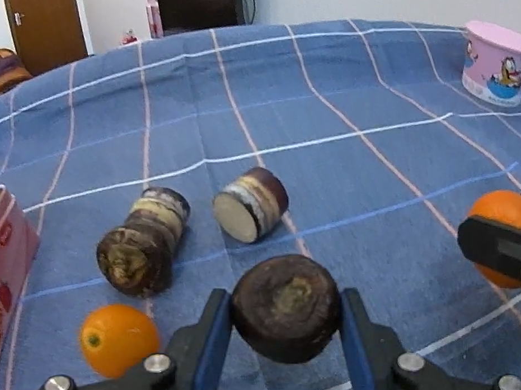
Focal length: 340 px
From the camera's view, relative to the pink tin at (500, 57), the dark brown round fruit at (286, 302) is on the left.
Pushing the pink tin at (500, 57) to the dark brown round fruit at (286, 302) moves it, in depth from the camera, closer
Toward the pink tin at (500, 57), the dark brown round fruit at (286, 302) must move in the image in this vertical direction: up.
